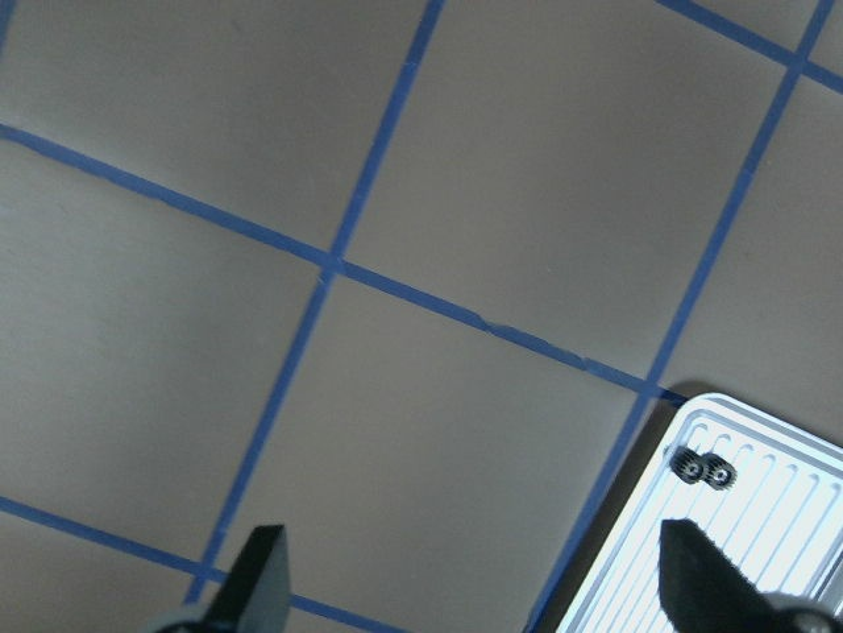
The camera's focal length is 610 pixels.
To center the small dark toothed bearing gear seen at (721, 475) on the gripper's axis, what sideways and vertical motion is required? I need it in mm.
200 right, then 87 down
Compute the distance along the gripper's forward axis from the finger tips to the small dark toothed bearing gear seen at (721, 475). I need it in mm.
272
